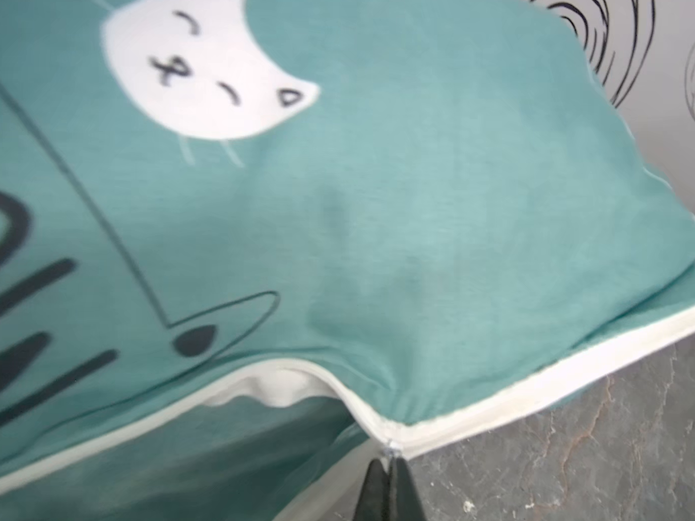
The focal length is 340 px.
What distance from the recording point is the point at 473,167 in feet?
0.34

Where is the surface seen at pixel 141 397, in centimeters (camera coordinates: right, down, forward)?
(-4.9, 3.1, 8.7)

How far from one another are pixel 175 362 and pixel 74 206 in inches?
1.53

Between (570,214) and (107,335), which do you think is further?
(570,214)

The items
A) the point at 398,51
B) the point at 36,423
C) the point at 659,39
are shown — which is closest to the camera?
the point at 36,423

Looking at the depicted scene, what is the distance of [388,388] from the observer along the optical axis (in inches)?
3.82

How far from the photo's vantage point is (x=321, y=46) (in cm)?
10.2

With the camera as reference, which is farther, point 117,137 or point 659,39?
point 659,39

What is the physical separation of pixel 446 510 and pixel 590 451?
0.11 metres

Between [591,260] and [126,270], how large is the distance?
138mm

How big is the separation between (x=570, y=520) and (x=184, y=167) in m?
0.24

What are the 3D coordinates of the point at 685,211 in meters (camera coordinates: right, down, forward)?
(0.136, -0.018, 0.121)

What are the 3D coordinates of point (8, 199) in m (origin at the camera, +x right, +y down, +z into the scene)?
(-0.068, -0.011, 0.078)

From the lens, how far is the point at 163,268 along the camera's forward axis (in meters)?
0.09

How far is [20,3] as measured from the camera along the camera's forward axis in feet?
0.29

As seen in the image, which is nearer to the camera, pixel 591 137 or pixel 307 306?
pixel 307 306

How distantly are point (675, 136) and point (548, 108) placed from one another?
1.587 feet

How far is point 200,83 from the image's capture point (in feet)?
0.30

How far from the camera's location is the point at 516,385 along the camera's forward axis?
10.0cm

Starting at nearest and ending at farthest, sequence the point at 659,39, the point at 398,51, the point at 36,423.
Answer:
the point at 36,423 → the point at 398,51 → the point at 659,39

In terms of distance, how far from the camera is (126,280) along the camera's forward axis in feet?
0.28

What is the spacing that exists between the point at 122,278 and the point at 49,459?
0.04m

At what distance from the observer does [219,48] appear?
96 millimetres
